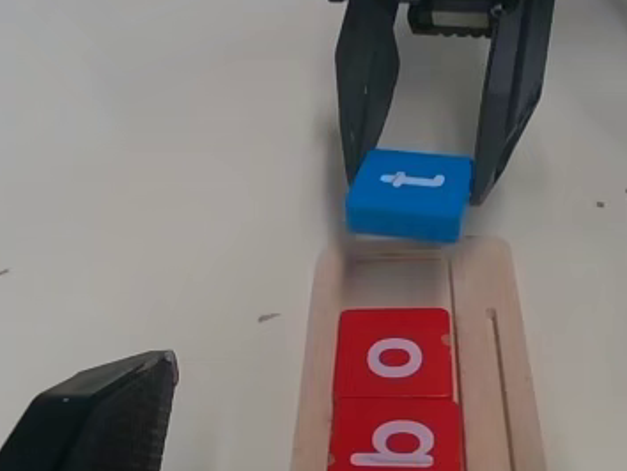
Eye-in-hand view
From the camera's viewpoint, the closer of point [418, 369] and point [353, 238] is point [418, 369].
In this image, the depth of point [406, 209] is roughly 18.6 cm.
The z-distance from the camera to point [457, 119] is 28.1 cm.
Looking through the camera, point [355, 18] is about 23.0 cm away.
